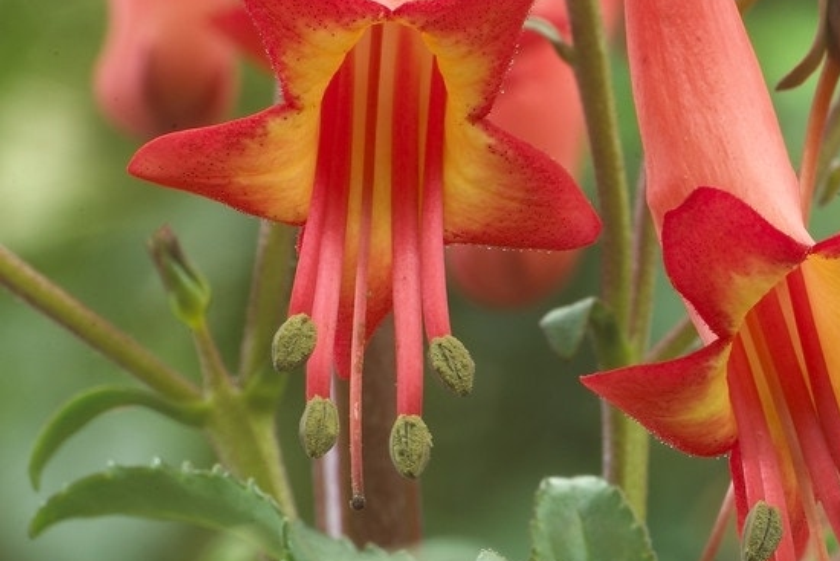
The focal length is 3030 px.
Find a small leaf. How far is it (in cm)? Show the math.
Position in the image: (168, 502)
Opposite edges: (52, 496), (280, 512)
Size in pixels = sqrt((280 - 52)^2 + (512 - 496)^2) = 229 px
True size: about 1.4 cm
Depth = focal length * true size / size in pixels = 3030 * 1.4 / 229 = 18.5 cm
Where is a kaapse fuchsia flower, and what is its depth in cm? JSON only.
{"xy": [388, 31], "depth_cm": 18.7}
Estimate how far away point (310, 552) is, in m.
0.180
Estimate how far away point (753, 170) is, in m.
0.178
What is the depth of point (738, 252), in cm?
16.7
